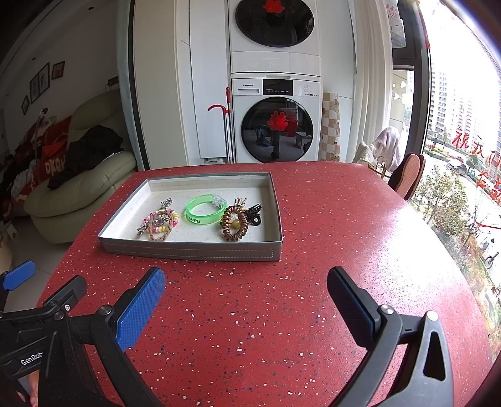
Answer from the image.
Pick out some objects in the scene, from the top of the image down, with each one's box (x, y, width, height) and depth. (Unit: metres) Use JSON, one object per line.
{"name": "white washing machine", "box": [232, 74, 90, 89], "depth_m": 1.146}
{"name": "red flower decoration", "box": [267, 111, 21, 20], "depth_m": 1.154}
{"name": "gray shallow box", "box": [98, 173, 185, 88], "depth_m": 0.282}
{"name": "green bracelet", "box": [186, 194, 42, 30], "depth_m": 0.348}
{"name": "colorful beaded bracelet", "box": [137, 199, 42, 42], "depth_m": 0.318}
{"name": "black hair clip", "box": [244, 204, 18, 22], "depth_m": 0.303}
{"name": "brown coil hair tie", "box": [221, 206, 28, 36], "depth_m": 0.286}

